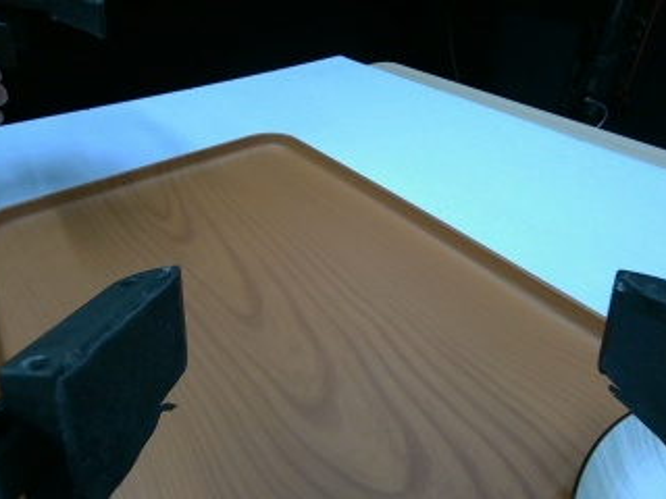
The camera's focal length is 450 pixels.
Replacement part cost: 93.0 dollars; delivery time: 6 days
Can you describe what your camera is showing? I see a brown wood-grain tray on a pale table, with my two dark gripper fingers in front and a dark background behind.
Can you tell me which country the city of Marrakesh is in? Marrakesh is in Morocco.
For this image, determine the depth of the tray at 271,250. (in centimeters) 31.2 cm
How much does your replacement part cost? The replacement part costs 93.0 dollars.
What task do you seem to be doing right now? My open gripper is over the tray, but it isn't clear what task is going on.
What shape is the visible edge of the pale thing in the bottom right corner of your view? Its visible edge is curved, like part of a circle.
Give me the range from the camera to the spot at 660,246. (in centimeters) 30.8 cm
